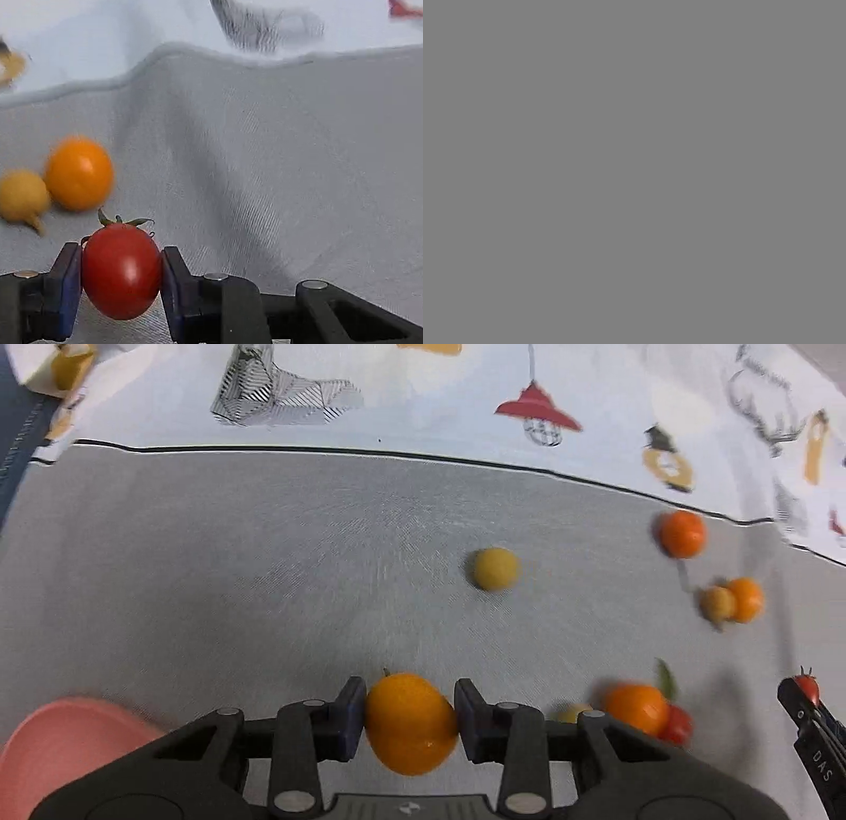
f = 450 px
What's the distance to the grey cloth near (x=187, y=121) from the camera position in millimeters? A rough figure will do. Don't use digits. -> two hundred seventy-seven millimetres
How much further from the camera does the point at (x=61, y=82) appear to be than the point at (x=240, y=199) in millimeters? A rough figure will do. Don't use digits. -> sixty-nine millimetres
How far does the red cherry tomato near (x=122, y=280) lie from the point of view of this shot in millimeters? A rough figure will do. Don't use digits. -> one hundred twenty-five millimetres
